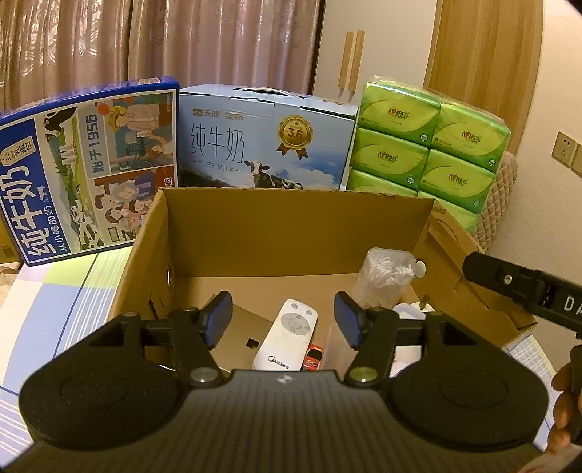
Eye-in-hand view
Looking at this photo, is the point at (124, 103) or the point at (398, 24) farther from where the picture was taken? The point at (398, 24).
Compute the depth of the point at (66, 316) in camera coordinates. About 238 mm.
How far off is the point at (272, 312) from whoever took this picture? About 303 mm.
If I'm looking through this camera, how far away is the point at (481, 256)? About 139 mm.
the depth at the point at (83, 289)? About 276 mm.
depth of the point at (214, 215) About 276 mm.
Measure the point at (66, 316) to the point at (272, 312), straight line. About 259 mm.
